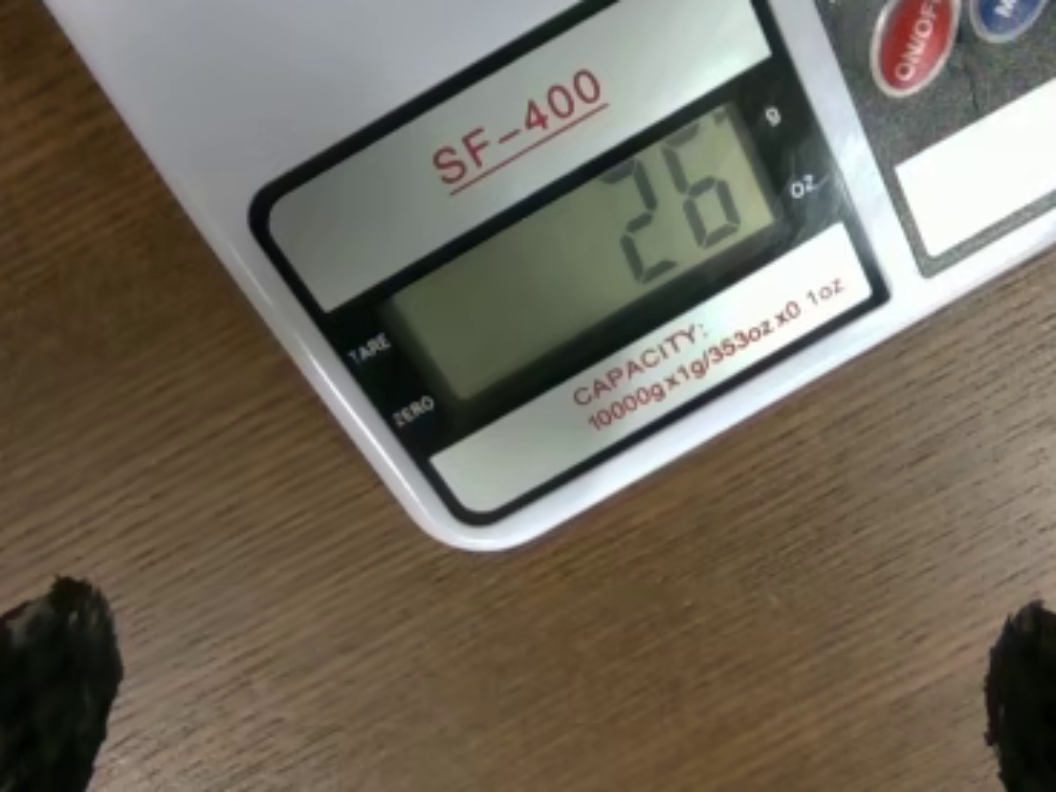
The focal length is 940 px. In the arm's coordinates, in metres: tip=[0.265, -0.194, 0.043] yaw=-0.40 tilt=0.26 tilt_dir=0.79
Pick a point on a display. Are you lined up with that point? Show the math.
Display: pixel (672, 208)
Going straight down, the gripper lands at: (537, 505)
Gap right in the image ≈ 0.017 m
Gap up in the image ≈ 0.042 m
Image right, in the arm's axes = (cos(yaw), sin(yaw)) = (cos(-0.40), sin(-0.40)) = (0.921, -0.389)
Image up, in the arm's axes = (-sin(yaw), cos(yaw)) = (0.389, 0.921)
Move = gap right * image right + gap up * image up = 0.017 * (0.921, -0.389) + 0.042 * (0.389, 0.921) = (0.032, 0.032) m
Target = tip + move = (0.265, -0.194) + (0.032, 0.032) = (0.297, -0.162) m
Distance to move = sqrt(0.032^2 + 0.032^2) = 0.045 m
Lined up (within 0.02 m)? 0.045 >= 0.02, so no
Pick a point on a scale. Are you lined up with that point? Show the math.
Scale: pixel (615, 90)
Going straight down, the gripper lands at: (537, 505)
Gap right in the image ≈ 0.009 m
Gap up in the image ≈ 0.057 m
Image right, in the arm's axes = (cos(yaw), sin(yaw)) = (cos(-0.40), sin(-0.40)) = (0.921, -0.389)
Image up, in the arm's axes = (-sin(yaw), cos(yaw)) = (0.389, 0.921)
Move = gap right * image right + gap up * image up = 0.009 * (0.921, -0.389) + 0.057 * (0.389, 0.921) = (0.030, 0.049) m
Target = tip + move = (0.265, -0.194) + (0.030, 0.049) = (0.295, -0.145) m
Distance to move = sqrt(0.030^2 + 0.049^2) = 0.057 m
Lined up (within 0.02 m)? 0.057 >= 0.02, so no
